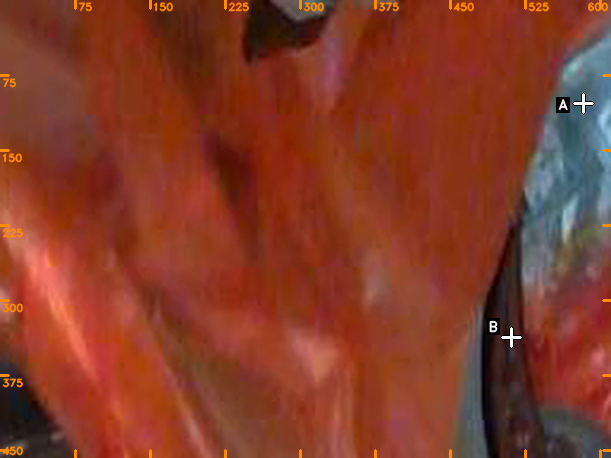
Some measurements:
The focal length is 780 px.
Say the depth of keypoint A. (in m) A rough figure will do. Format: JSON {"value_m": 1.3}
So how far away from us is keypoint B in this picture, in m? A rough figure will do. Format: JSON {"value_m": 1.2}
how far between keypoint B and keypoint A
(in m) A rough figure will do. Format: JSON {"value_m": 0.3}
